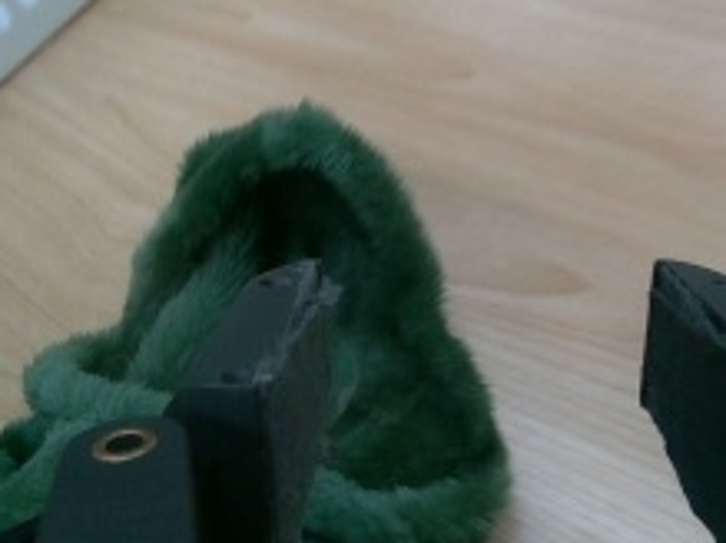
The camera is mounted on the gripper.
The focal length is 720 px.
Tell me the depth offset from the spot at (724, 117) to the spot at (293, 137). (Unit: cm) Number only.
-4.2
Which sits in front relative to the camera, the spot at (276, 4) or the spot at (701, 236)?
spot at (701, 236)
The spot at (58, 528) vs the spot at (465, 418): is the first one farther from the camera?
no
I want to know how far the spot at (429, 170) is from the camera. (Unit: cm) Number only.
22.6
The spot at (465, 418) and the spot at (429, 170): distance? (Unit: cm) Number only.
8.9
